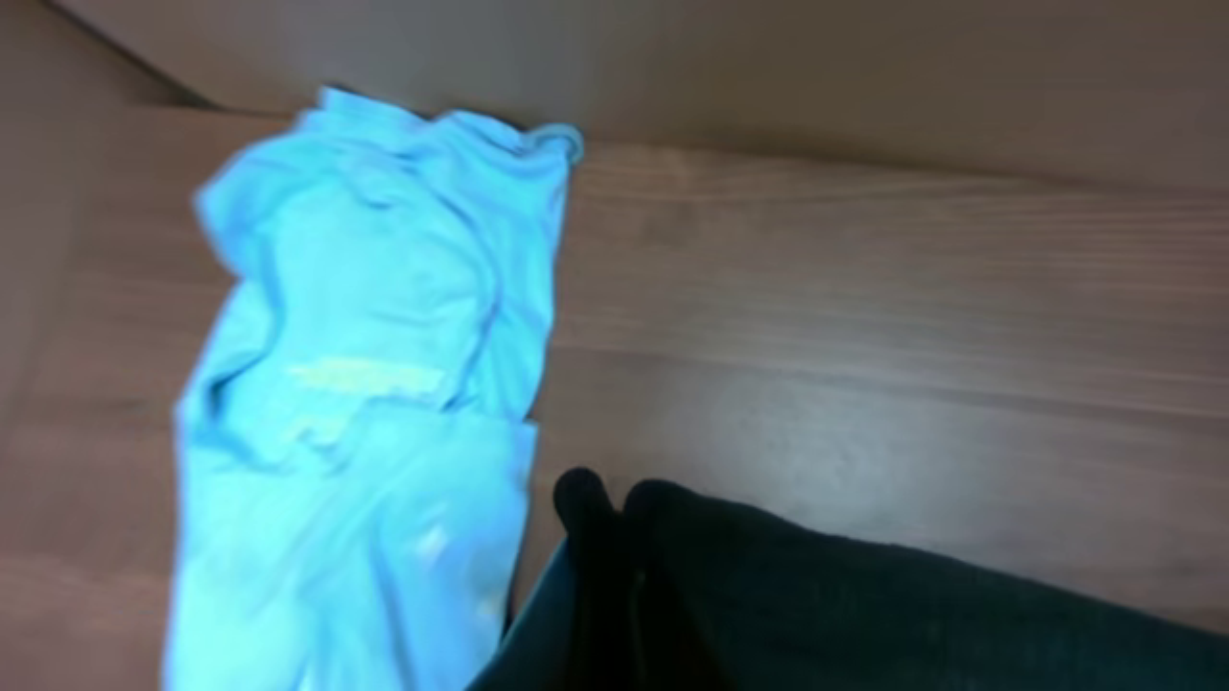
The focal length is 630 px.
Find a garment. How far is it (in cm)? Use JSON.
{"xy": [381, 217], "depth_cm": 46.9}
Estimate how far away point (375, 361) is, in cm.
44.3
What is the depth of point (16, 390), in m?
0.487
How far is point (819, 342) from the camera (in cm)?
44.1
